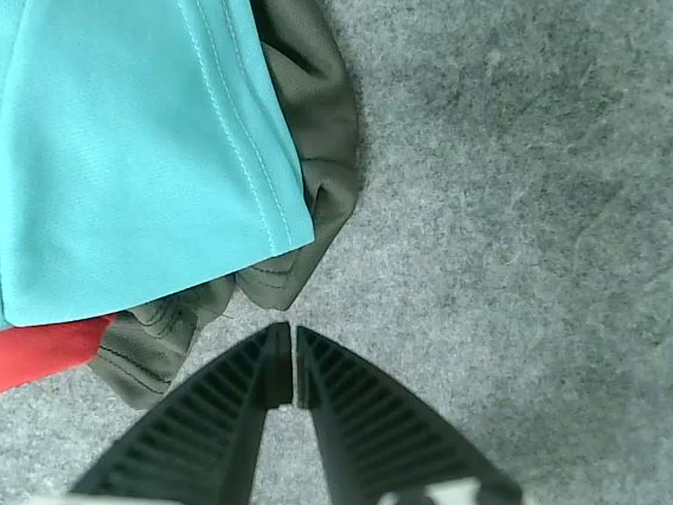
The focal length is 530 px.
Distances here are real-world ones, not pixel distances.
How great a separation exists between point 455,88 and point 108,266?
0.488ft

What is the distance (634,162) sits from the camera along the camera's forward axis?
0.738ft

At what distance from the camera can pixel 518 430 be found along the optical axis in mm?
253

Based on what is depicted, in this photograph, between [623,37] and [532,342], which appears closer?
[623,37]

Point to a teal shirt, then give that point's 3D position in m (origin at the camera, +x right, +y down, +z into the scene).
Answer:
(113, 139), at (-0.067, -0.034, 0.159)

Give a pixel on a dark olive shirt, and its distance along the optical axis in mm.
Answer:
(319,127), 205 mm

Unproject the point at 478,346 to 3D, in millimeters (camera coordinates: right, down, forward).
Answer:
(64, 42, 243)

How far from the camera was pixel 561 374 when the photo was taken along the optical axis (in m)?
0.246

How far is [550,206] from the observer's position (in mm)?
229

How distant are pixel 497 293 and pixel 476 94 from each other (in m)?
0.085

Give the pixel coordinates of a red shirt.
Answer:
(23, 358)

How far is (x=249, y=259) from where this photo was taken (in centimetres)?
18.4

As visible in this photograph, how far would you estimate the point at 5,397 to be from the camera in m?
0.253

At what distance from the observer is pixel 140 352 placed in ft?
0.771

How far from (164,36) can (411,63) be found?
98 millimetres

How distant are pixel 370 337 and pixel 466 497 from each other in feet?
0.552

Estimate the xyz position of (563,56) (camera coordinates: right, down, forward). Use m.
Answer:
(0.090, -0.078, 0.215)

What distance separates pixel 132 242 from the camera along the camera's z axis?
0.167 metres

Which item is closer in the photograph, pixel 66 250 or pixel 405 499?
pixel 405 499

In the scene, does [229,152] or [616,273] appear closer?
[229,152]
